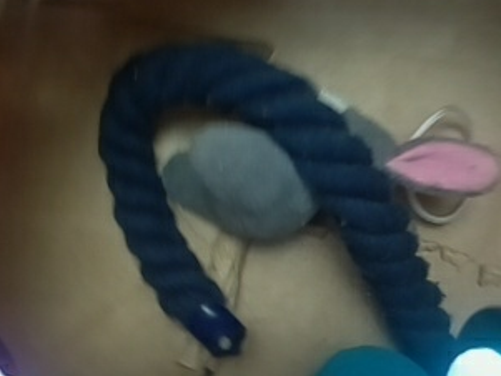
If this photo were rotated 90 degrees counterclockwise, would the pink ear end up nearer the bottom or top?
top
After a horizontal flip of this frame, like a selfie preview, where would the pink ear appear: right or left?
left
